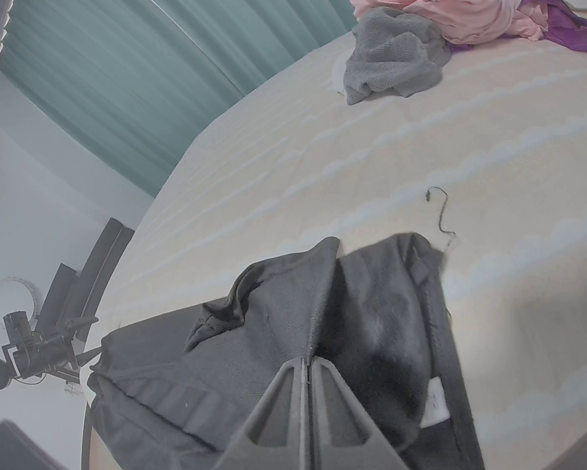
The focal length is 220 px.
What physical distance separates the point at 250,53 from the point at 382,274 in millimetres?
1555

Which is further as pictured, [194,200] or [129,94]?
[129,94]

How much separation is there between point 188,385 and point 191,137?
198.4 centimetres

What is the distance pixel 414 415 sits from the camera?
0.235 feet

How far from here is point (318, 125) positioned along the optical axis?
0.993 feet

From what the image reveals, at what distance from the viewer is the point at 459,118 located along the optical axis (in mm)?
157

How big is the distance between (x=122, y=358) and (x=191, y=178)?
0.502 m

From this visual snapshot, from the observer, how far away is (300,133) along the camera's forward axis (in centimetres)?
32.2

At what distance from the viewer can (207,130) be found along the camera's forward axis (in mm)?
1120

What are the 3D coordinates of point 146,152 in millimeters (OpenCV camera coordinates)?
(-1420, -810, 1833)

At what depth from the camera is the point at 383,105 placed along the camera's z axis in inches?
9.31

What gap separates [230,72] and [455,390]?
66.82 inches

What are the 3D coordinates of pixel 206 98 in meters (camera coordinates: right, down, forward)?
(-0.641, -1.000, 1.404)

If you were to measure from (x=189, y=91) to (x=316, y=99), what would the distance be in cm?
149.6

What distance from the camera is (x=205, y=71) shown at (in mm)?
1232

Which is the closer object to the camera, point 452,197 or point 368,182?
point 452,197

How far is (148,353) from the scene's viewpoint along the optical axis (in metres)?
0.240

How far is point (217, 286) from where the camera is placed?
233 millimetres

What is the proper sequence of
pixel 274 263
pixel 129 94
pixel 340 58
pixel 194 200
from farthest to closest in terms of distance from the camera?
pixel 129 94
pixel 194 200
pixel 340 58
pixel 274 263

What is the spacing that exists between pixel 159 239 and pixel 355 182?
49.6 centimetres

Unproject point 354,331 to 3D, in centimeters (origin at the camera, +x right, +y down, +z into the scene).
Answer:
(3.3, 5.2, 10.8)

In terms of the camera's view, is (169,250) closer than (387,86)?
No

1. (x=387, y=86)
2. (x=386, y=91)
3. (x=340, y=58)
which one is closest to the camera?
(x=387, y=86)
